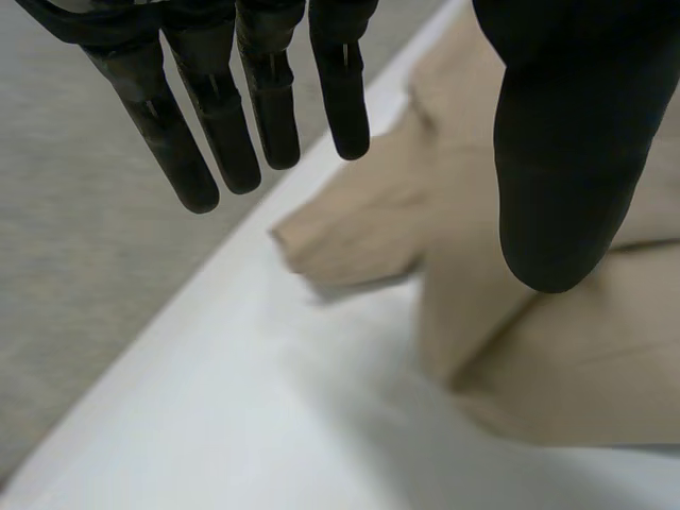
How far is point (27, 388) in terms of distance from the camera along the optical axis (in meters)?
0.586

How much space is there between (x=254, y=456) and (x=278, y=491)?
3.4 centimetres

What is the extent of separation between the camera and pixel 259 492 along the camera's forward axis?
24.6 centimetres

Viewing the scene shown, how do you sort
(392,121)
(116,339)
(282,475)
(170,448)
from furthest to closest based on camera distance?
(116,339) > (392,121) > (170,448) > (282,475)

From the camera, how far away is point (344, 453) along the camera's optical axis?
0.765ft

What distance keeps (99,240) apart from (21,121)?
0.179 meters

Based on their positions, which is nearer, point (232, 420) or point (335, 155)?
point (232, 420)

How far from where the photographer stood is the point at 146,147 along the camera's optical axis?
0.625m

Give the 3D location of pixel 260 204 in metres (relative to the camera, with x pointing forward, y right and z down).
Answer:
(0.634, -0.122, -0.082)

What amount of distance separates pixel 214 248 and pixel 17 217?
260mm

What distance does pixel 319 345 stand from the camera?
302 millimetres

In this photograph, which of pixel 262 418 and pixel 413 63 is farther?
pixel 413 63

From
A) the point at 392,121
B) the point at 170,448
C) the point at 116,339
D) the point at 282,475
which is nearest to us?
the point at 282,475

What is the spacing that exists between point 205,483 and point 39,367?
1.523 ft

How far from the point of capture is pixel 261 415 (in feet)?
0.941

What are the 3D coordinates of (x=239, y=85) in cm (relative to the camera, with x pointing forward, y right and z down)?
(68.7, -16.8, -28.6)

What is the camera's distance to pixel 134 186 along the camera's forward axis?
0.624 metres

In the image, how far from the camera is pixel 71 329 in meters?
0.606

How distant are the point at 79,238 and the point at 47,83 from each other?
0.210 meters

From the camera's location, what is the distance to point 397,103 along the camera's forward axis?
544 mm

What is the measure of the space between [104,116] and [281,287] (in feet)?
1.362

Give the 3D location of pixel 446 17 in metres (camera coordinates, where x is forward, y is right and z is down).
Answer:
(0.699, 0.178, -0.408)

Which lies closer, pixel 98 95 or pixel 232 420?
pixel 232 420
